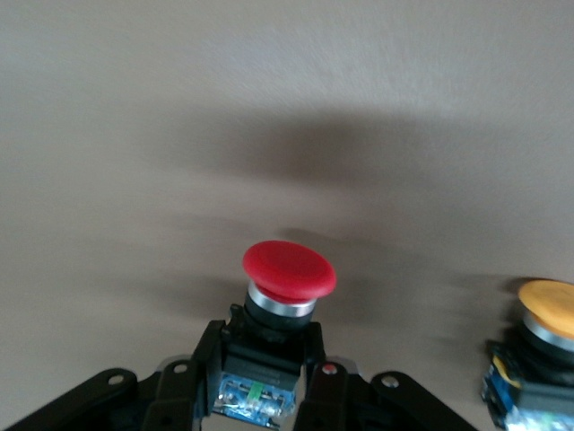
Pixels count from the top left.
Range to the yellow-capped button seen at (547,310)? 6.1 inches.
Report the point-to-point distance between the spot at (369,344) and the yellow-capped button seen at (547,310). 3.5 inches.
The spot at (433,327) — depth? 7.4 inches.
Need depth of the spot at (482,282) from the camera. 7.0 inches.
Distance, the spot at (321,153) to the spot at (433,327)? 4.4 inches.
How much distance separates the camera from the spot at (369,344)? 7.8 inches.
What's the z-distance of the spot at (160,273) from the camera? 7.9 inches.
How far does the camera sit from the spot at (321,153)? 6.7 inches.
